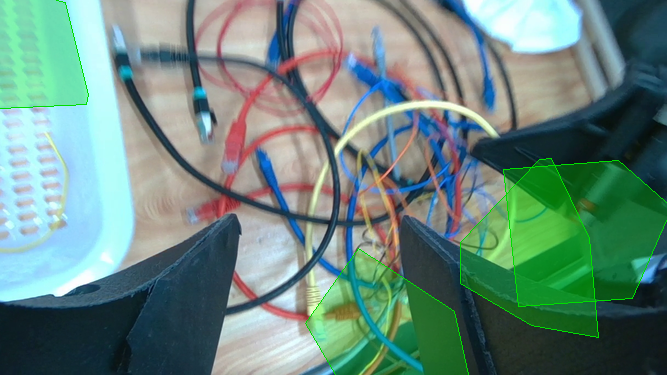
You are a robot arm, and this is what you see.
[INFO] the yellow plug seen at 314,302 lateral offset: Left: 0.2 inches.
